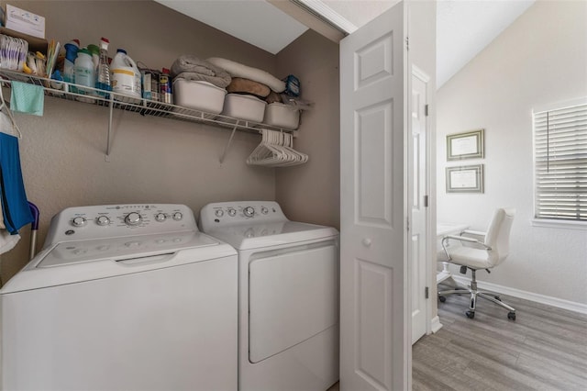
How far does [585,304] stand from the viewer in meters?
2.32

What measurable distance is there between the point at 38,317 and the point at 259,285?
754 mm

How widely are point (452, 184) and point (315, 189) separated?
7.85 ft

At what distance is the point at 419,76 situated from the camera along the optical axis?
1.96 metres

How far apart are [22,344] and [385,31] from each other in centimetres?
181

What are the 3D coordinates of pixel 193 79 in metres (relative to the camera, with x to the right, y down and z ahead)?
(-0.59, -0.68, 1.43)

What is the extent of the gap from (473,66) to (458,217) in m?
1.89

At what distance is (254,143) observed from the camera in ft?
7.05

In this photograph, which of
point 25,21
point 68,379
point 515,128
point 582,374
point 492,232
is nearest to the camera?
point 68,379

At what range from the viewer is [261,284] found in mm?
1189

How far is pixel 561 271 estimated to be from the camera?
2453 mm

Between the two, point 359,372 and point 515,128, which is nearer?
point 359,372

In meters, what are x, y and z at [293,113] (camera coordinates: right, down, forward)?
(0.00, -0.64, 1.90)

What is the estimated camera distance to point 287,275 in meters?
1.28

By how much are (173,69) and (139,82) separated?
23 cm

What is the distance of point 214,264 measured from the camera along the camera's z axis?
106cm

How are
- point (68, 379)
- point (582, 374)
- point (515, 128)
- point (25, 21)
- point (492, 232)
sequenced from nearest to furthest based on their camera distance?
point (68, 379) < point (25, 21) < point (582, 374) < point (492, 232) < point (515, 128)

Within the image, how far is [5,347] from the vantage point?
0.69 m

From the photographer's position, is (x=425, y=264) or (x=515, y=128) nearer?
(x=425, y=264)

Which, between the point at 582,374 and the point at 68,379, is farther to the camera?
the point at 582,374

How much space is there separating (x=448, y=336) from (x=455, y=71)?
3109mm

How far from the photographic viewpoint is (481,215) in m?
2.98

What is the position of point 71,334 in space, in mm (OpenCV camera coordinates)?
(-711, 446, 779)
